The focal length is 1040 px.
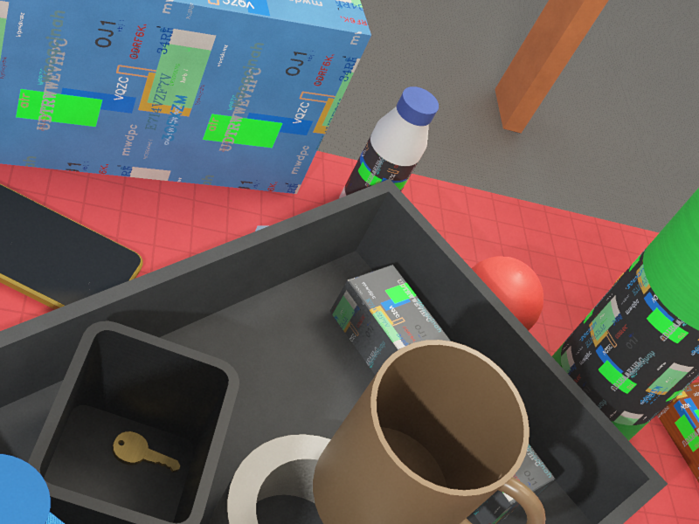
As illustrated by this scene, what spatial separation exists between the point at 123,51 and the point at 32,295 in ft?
0.582

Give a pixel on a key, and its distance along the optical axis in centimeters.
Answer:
(140, 451), 65.1 centimeters

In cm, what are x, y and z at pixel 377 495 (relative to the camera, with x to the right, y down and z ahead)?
(1.5, 12.4, 55.2)

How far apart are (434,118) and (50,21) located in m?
1.916

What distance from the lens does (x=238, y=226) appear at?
81.7 centimetres

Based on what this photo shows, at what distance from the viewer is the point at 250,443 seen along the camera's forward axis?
692mm

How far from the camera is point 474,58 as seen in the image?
109.38 inches

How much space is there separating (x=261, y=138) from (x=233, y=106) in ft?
0.136

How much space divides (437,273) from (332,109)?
0.149 m

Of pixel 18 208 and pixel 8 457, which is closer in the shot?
pixel 8 457

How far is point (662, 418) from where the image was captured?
2.770ft

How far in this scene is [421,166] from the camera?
240.6 centimetres

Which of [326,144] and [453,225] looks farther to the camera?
[326,144]

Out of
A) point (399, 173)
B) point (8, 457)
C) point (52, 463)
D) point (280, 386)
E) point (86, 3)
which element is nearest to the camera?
point (8, 457)

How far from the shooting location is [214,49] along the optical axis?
725 mm

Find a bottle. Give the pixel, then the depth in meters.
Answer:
[395, 142], 0.805 meters

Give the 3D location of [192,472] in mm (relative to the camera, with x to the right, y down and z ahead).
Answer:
(-95, 127, 627)

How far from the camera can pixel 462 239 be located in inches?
35.53

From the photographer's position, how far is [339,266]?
0.824 m

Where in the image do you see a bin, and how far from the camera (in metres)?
[146, 404], 0.653 metres
